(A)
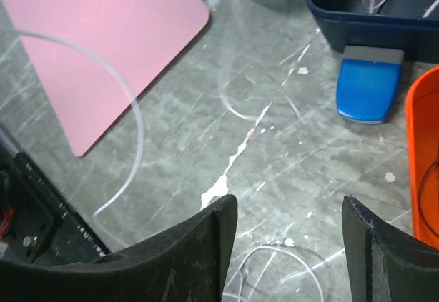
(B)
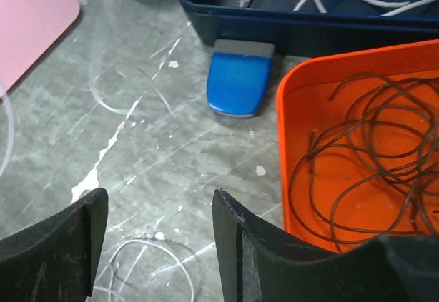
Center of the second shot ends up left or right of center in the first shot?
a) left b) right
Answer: b) right
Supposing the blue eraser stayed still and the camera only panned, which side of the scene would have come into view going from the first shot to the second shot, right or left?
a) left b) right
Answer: b) right
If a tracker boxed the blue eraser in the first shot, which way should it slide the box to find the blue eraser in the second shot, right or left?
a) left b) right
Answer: a) left
